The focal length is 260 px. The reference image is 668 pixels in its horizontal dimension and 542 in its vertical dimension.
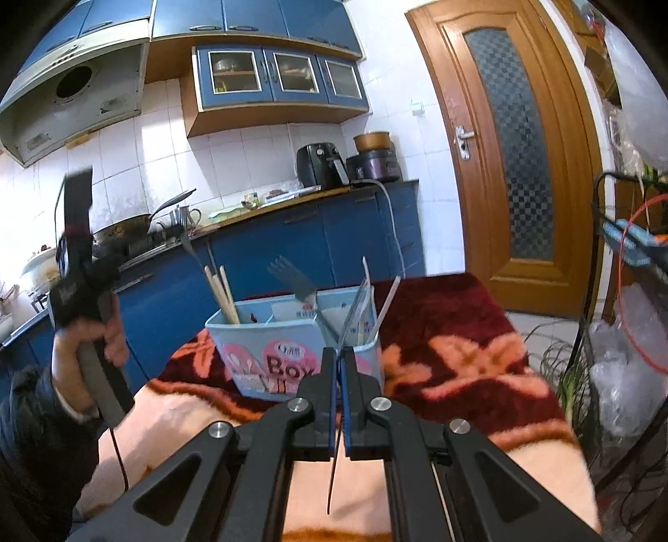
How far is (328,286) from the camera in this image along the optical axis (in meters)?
1.11

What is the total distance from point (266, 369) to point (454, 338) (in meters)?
0.24

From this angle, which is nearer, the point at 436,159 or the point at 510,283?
the point at 510,283

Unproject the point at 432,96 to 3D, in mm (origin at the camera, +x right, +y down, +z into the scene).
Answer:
(555, -1096, 1068)

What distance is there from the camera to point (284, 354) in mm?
247

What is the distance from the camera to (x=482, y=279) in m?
1.29

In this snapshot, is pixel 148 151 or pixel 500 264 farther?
pixel 500 264

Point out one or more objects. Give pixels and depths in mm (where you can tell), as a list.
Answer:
- thin utensil (353, 311)
- utensil box (292, 342): 238 mm

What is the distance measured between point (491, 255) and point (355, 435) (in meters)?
1.43

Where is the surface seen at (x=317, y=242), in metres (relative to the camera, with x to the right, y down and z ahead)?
(-0.072, -0.193, 1.030)

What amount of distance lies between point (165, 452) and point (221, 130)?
4.707 feet

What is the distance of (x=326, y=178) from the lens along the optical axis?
4.010ft

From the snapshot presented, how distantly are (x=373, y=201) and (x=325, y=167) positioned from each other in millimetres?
308

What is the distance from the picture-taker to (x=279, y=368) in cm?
25.7

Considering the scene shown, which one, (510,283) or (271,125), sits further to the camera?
(271,125)

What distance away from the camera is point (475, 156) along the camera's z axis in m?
1.02

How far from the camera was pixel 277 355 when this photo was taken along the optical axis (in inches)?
9.84

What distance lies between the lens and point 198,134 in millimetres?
1019
